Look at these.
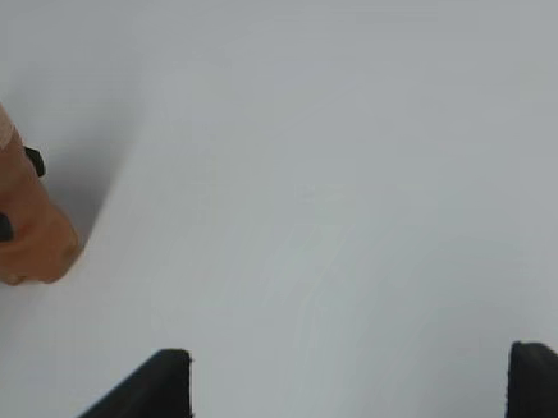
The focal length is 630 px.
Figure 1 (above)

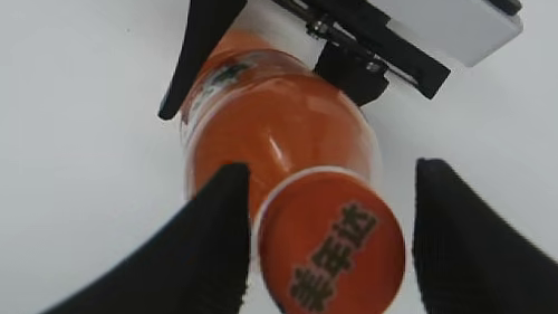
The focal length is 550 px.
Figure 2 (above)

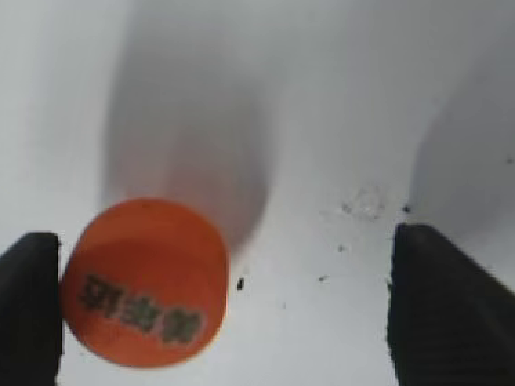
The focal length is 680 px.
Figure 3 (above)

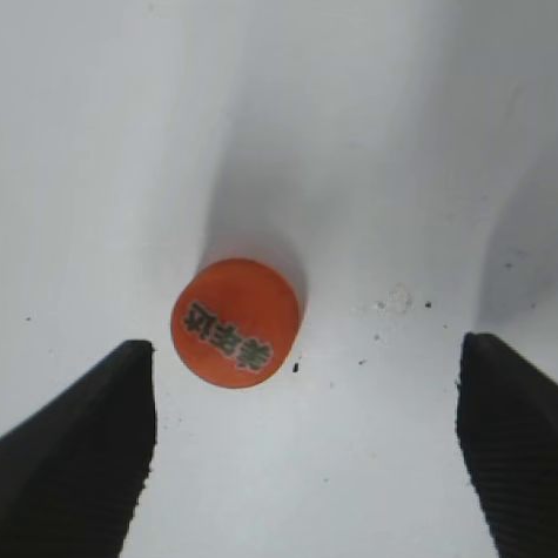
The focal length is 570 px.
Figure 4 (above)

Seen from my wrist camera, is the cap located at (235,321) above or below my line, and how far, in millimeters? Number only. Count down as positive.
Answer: -12
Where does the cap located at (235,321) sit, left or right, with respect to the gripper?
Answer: left
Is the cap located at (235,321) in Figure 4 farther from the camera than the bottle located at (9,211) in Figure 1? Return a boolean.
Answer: false
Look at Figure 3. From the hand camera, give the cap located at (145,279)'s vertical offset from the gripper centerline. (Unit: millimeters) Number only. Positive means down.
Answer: -13
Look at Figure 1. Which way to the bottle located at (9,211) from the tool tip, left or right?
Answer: left
